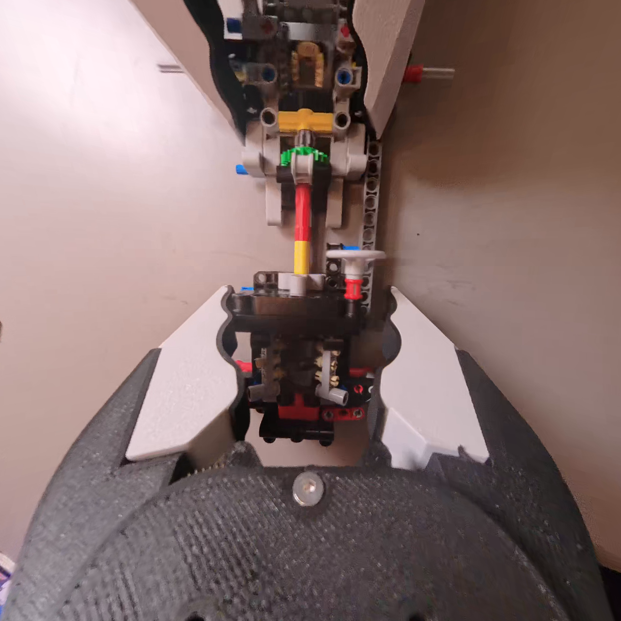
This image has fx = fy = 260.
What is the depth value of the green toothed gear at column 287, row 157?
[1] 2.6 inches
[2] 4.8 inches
2
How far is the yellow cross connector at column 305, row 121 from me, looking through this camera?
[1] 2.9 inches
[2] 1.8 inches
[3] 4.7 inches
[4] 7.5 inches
3
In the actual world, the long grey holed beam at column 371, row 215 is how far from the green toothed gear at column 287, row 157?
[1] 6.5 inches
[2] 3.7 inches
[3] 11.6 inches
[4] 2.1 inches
4
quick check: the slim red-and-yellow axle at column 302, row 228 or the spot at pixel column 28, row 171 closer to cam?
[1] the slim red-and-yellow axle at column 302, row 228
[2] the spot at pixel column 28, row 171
1
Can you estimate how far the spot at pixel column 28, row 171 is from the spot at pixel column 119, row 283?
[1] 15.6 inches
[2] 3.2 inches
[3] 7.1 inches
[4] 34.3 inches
2
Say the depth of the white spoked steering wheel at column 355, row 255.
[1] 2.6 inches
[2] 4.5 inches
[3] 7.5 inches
2
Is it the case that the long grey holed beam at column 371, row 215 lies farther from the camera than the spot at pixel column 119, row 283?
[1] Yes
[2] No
2
